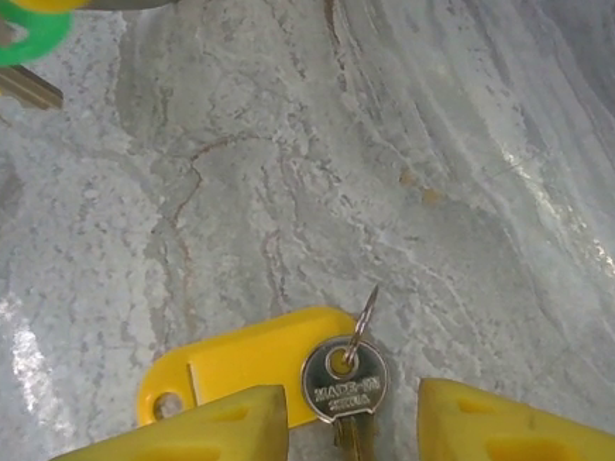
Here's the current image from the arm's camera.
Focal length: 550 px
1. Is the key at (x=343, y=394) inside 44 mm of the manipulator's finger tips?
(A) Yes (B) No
A
